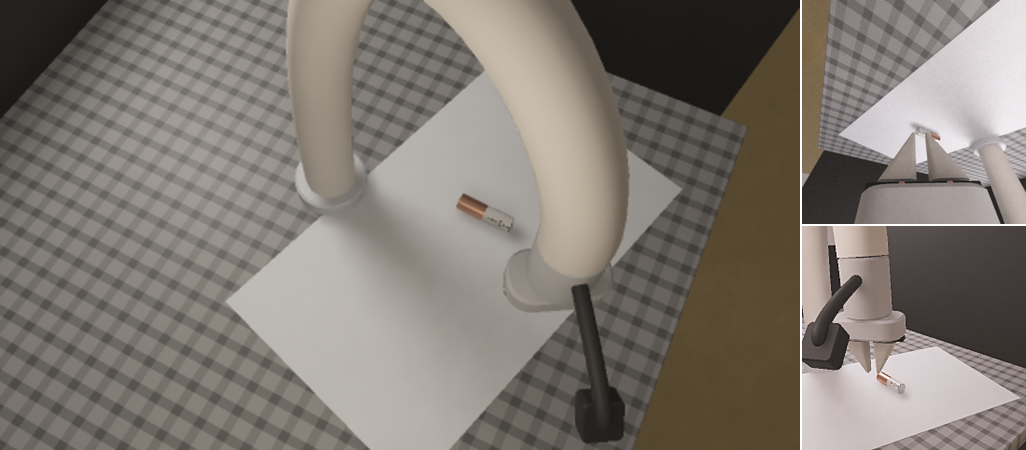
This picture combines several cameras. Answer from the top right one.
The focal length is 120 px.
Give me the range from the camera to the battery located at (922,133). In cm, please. 29.8
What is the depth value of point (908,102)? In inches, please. 9.8
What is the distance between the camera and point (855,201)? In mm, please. 548
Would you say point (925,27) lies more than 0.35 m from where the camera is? no
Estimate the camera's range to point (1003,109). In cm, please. 26.2
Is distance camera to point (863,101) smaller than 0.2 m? no
